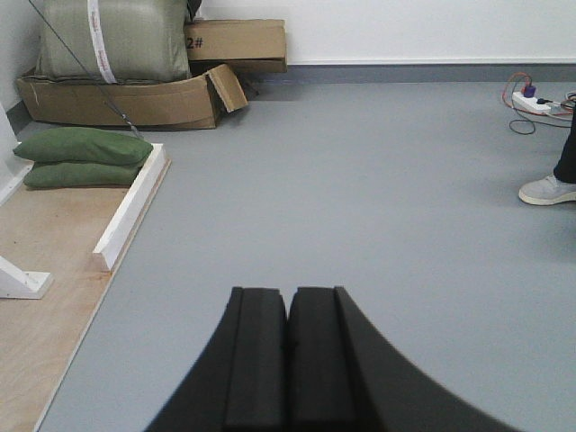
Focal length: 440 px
Distance of the grey floor at 360,199 from camera < 330 centimetres? (yes/no) -> Yes
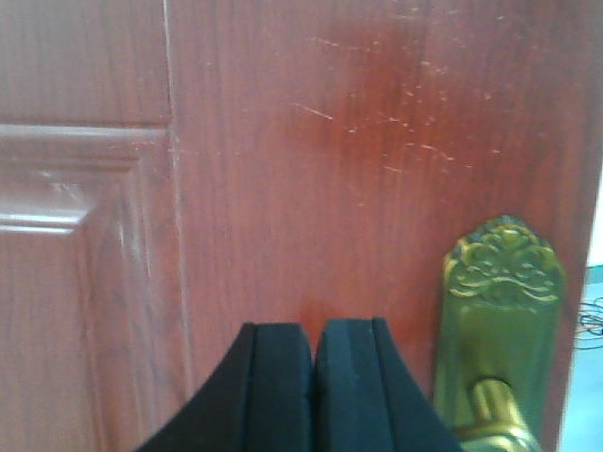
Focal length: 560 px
Distance of the door at 301,140 from camera < 20 centimetres? (yes/no) -> No
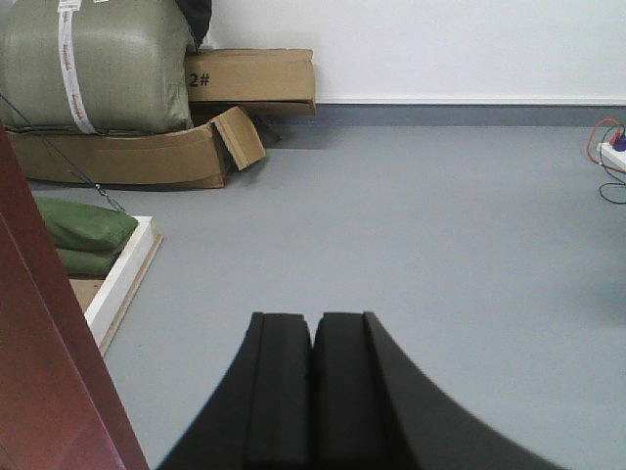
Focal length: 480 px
Distance of the grey floor at 441,225 from camera < 100 centimetres? (yes/no) -> No
